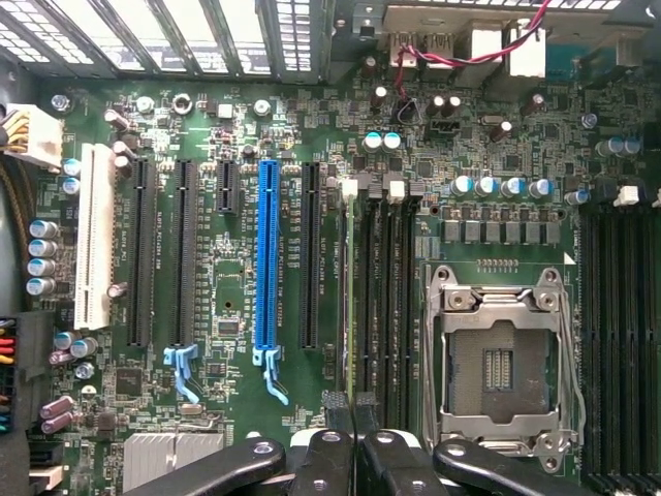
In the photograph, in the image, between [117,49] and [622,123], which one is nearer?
[117,49]

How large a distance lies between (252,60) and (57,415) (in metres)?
0.19

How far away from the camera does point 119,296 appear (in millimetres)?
190

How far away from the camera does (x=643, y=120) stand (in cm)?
21.5

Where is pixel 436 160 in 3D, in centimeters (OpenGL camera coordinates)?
(5.5, 4.7, -20.9)

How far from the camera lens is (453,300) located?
20.1cm

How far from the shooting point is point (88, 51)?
0.18 m

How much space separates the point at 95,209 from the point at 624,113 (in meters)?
0.27

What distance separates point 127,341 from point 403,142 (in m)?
0.17

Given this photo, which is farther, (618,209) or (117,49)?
(618,209)

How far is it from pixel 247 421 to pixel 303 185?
11.9 centimetres

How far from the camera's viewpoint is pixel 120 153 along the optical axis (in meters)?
0.19

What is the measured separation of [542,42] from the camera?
0.600ft

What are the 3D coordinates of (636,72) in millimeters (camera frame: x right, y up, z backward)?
(164, 96, -215)

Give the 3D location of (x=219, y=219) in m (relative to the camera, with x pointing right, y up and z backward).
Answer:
(-0.055, 0.017, -0.203)

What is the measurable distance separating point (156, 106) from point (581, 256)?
0.23m

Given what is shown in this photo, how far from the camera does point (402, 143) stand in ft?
0.68

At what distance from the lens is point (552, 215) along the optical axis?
210 mm

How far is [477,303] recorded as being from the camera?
20.2 centimetres

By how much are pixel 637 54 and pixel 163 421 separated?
28.8 cm
